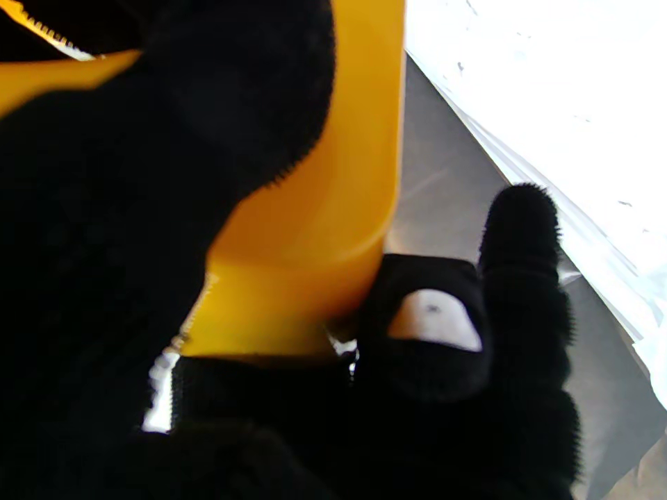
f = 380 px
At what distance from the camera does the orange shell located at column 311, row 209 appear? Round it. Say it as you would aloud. Eight centimetres.
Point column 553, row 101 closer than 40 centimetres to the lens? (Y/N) Y.
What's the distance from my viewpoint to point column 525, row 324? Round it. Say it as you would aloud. Ten centimetres.
